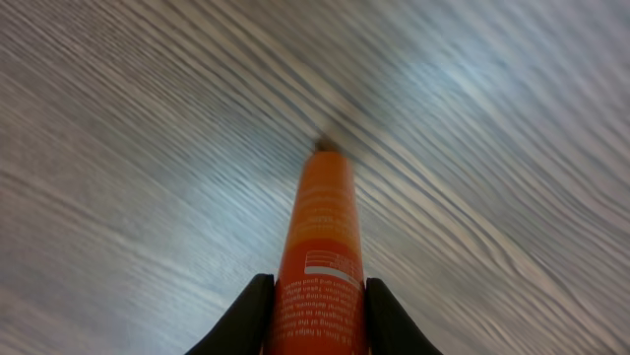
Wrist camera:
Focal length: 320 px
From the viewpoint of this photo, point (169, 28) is 16 centimeters away.
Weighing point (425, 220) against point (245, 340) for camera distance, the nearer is point (245, 340).
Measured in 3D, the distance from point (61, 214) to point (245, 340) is 22 centimeters.
